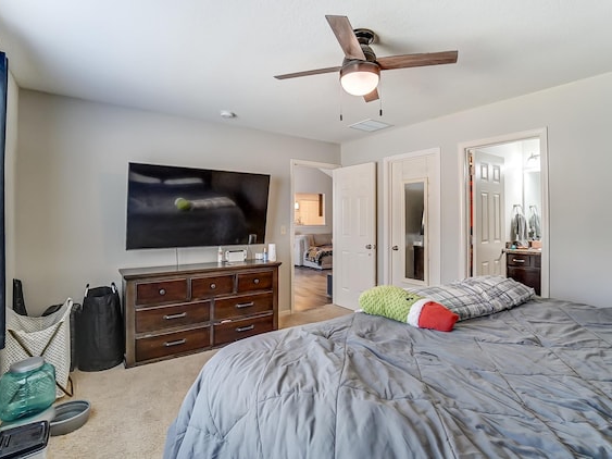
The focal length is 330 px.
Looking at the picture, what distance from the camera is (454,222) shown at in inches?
146

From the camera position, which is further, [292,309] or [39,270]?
[292,309]

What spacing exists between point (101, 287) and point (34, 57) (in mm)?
1987

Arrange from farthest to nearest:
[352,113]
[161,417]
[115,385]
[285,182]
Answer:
1. [285,182]
2. [352,113]
3. [115,385]
4. [161,417]

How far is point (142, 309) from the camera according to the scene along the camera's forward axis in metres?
3.03

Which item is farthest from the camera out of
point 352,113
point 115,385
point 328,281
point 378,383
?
point 328,281

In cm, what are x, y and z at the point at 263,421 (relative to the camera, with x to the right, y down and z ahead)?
(-13, 58, 101)

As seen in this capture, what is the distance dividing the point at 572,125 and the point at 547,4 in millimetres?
1445

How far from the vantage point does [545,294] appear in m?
2.97

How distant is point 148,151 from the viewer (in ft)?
11.8

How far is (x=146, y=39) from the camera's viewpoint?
221 centimetres

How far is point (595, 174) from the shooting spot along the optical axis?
2680 millimetres

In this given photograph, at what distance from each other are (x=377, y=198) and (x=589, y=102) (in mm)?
2402

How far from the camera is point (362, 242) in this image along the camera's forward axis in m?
4.70

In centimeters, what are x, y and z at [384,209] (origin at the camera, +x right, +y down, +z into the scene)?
(107, -27, 448)

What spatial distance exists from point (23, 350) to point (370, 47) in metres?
3.19

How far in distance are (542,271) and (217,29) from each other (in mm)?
3329

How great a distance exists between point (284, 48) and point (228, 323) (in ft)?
8.53

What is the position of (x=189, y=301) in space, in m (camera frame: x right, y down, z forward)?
(-1.12, 0.70, 3.24)

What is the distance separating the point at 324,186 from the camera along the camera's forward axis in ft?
32.5

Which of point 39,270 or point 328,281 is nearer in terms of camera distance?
point 39,270

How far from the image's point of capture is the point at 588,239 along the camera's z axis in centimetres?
273
